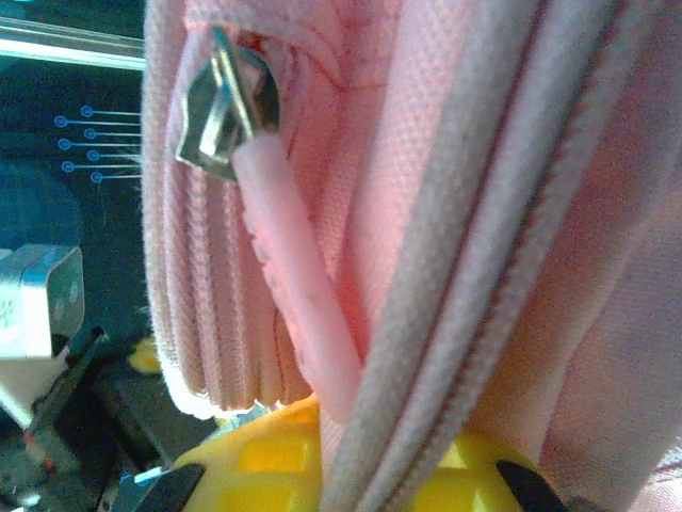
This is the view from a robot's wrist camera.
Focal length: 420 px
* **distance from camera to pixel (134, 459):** 21.3 cm
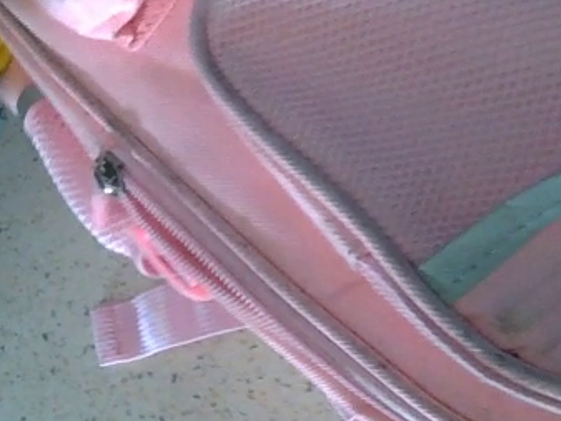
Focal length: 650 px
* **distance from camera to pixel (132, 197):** 18.0 cm
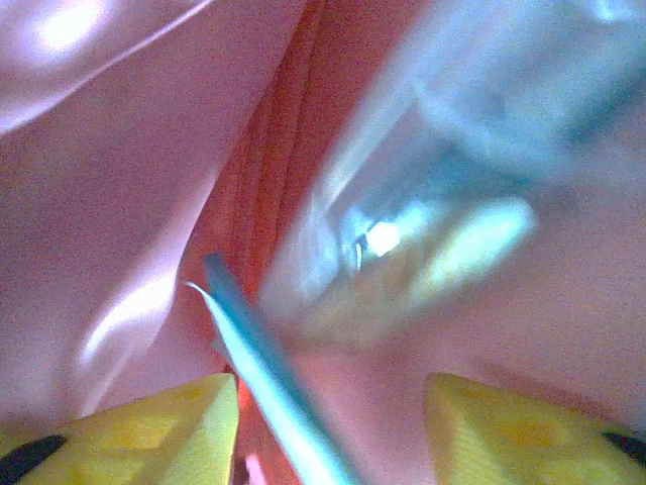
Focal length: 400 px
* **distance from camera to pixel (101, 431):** 6.6 cm
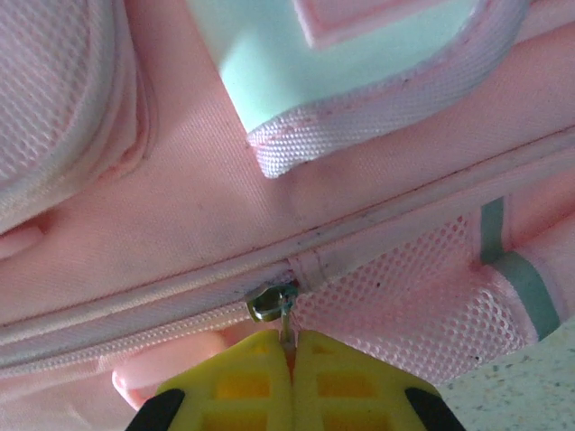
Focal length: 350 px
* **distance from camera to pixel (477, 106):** 9.7 cm
